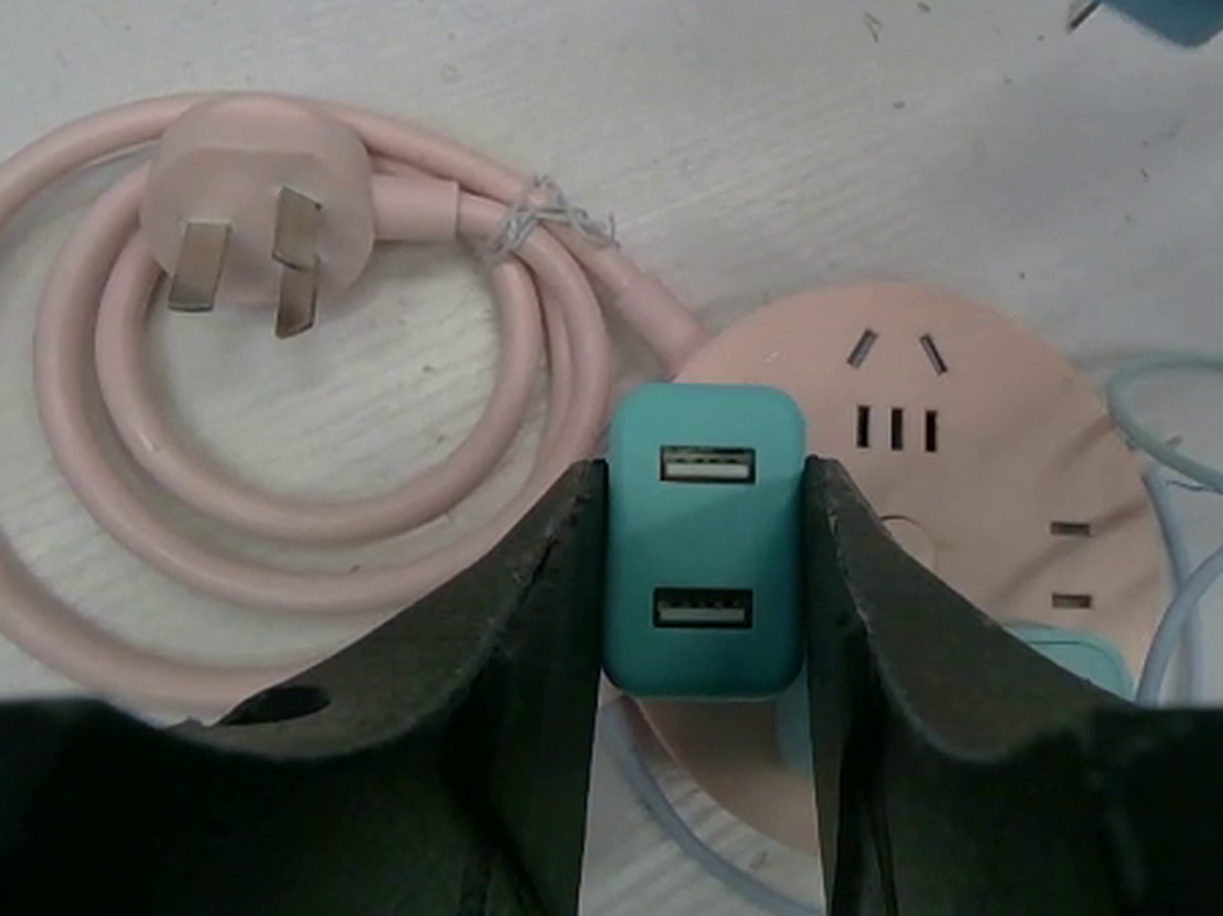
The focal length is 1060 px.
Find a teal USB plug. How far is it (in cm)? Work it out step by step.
Location: (707, 460)
Edge pixels: (701, 696), (709, 386)
Apparent size = √((709 − 701)² + (696 − 386)²) = 310 px
Actual size ≈ 3.9 cm
Distance from the camera = focal length × actual size / apparent size = 1060 × 3.9 / 310 = 13.3 cm
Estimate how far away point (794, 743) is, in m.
0.173
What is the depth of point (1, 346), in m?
0.181
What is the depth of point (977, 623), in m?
0.091
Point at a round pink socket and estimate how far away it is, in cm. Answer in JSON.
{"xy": [979, 444], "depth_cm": 19.0}
